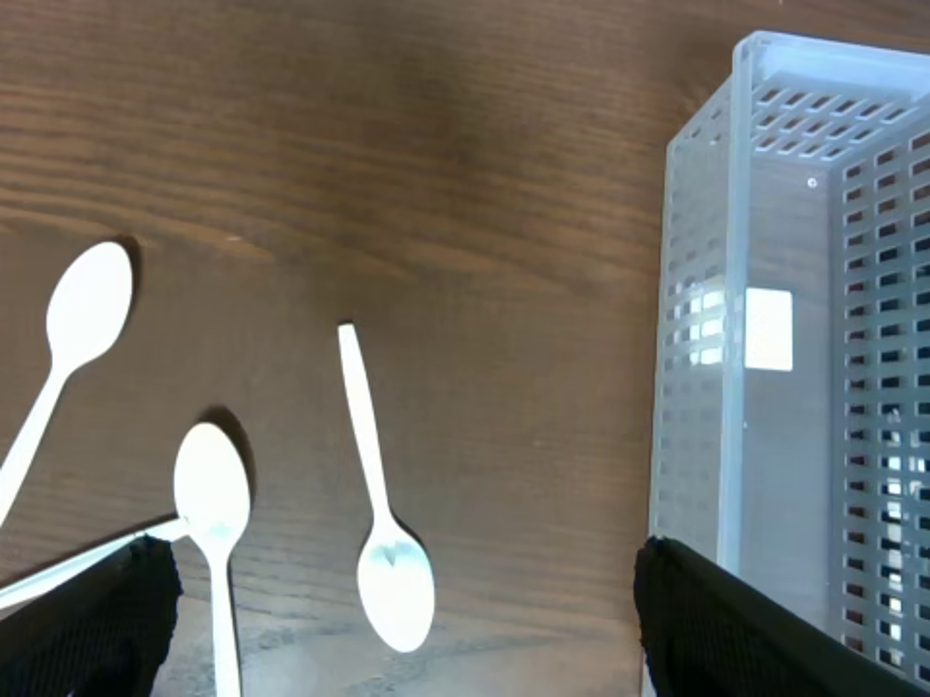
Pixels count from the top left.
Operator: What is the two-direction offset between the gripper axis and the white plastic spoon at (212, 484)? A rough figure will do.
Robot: 93 mm to the left, 125 mm down
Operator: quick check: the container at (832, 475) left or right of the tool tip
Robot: right
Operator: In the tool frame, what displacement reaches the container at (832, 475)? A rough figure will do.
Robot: 240 mm to the right, 142 mm down, 209 mm forward
